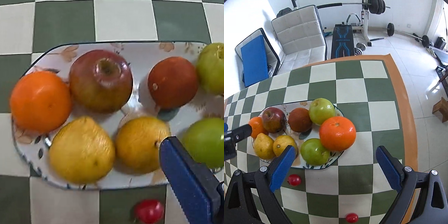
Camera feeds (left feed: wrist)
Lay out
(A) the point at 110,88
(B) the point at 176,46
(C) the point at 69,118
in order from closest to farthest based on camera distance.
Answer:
1. (A) the point at 110,88
2. (C) the point at 69,118
3. (B) the point at 176,46

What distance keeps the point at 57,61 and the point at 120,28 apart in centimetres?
9.4

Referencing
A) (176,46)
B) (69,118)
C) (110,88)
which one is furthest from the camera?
(176,46)

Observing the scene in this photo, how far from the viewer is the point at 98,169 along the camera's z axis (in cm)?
20.4

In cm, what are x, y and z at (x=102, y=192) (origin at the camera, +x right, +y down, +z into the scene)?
(-0.9, 9.4, 26.3)

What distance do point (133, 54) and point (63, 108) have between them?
0.339ft

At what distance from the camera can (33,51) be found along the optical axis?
27.1cm

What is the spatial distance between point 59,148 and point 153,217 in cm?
13.3

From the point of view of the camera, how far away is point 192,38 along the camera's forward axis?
0.957 feet

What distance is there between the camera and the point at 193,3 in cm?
29.8

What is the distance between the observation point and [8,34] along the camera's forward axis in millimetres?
270

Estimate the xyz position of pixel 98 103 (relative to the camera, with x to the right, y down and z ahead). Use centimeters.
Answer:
(-1.2, -0.8, 21.7)

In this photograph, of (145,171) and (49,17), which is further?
(49,17)

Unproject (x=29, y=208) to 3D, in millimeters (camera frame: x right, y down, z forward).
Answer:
(-92, 120, 253)

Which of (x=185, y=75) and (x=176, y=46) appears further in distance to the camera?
(x=176, y=46)

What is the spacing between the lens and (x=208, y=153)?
0.735ft

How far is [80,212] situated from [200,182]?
207 mm

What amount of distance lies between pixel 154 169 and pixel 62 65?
150 mm

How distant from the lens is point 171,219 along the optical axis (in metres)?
0.27

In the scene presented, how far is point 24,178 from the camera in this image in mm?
256

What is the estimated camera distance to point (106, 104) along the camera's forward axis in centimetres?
21.9

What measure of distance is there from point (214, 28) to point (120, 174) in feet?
0.76
